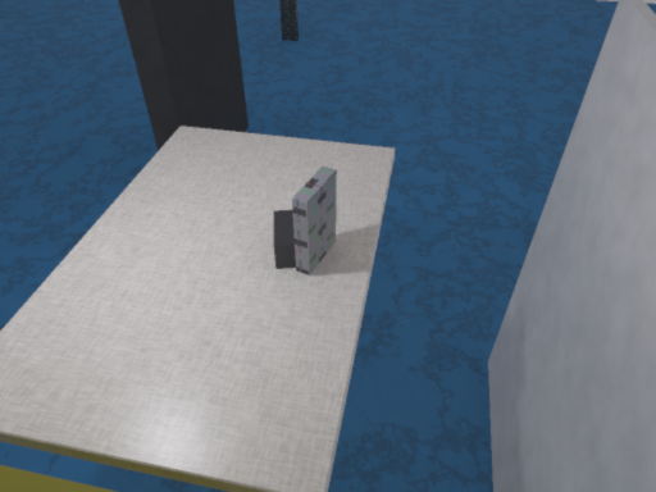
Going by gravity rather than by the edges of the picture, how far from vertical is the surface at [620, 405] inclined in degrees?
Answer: 0
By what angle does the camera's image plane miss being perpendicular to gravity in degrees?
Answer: 48
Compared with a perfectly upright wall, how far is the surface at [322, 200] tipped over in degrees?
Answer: 0
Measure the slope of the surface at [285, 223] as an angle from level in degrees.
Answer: 0
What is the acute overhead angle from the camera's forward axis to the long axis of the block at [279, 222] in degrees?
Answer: 5
